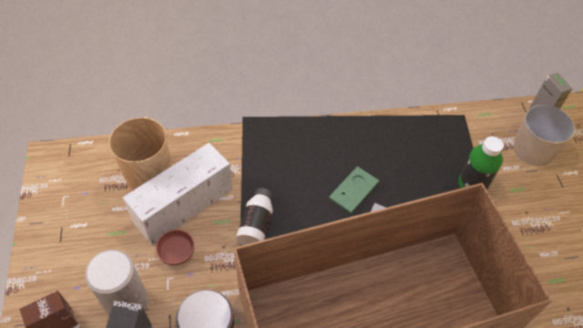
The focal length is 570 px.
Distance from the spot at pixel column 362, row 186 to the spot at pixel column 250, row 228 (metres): 0.222 m
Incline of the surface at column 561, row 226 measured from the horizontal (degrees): 0 deg
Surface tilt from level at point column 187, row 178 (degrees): 0 deg
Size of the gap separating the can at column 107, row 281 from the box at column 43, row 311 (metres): 0.044 m
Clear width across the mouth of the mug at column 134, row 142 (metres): 0.088 m
